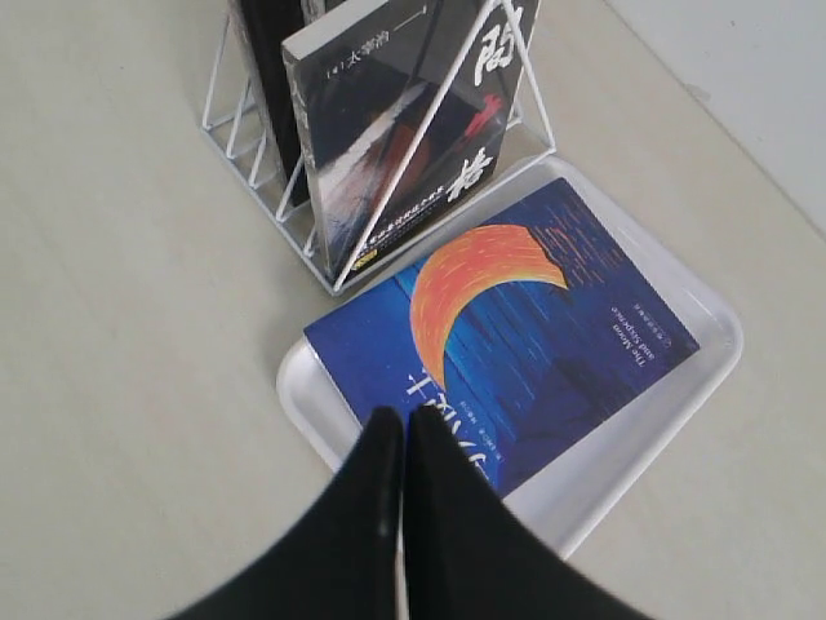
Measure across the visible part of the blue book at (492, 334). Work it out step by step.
Physical size ≈ 14.4 cm
Endpoints: (431, 254), (574, 442)
Size in pixels = √((574 − 431)² + (442 − 254)²) = 236 px
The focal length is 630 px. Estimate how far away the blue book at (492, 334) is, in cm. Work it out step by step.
Depth = focal length × physical size / size in pixels = 630 × 14.4 / 236 = 38.4 cm
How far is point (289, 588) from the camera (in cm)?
6.3
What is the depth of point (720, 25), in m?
0.451
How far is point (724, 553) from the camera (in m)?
0.377
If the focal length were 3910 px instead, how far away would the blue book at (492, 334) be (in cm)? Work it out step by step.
Depth = focal length × physical size / size in pixels = 3910 × 14.4 / 236 = 238.6 cm
